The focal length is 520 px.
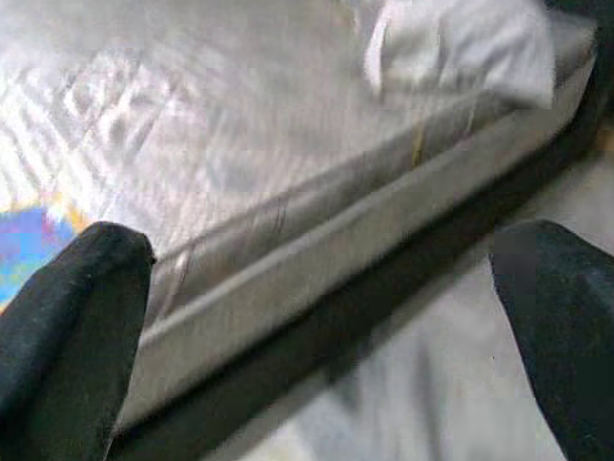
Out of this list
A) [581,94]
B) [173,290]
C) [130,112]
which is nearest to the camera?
[173,290]

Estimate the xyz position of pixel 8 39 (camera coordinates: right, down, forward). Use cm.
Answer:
(-58.6, -37.4, 97.9)

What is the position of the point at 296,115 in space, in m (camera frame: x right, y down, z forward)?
(-0.017, -0.180, 0.809)

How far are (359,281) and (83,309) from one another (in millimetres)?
786

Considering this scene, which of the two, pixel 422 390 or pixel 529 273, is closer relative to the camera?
pixel 529 273

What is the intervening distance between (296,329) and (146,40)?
2.078ft

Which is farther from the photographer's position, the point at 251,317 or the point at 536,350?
the point at 251,317

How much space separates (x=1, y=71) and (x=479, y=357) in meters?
0.987

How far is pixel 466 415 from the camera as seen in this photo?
87.8cm

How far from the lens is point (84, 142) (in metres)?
0.731

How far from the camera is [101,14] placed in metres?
1.080

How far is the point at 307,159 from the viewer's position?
725mm

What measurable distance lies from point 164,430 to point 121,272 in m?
0.643

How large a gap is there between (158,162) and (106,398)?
2.148 ft

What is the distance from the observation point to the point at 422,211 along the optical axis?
0.867m

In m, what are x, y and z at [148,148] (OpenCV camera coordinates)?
(-0.225, -0.116, 0.726)

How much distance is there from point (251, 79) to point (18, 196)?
42.6 cm

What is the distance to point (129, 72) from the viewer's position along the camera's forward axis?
2.913 ft

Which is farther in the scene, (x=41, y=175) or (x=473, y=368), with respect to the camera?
(x=473, y=368)

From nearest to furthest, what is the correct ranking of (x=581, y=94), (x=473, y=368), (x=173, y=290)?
(x=173, y=290), (x=473, y=368), (x=581, y=94)

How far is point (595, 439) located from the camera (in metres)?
0.075

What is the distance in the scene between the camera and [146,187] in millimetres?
662

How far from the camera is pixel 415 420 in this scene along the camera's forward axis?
868 mm
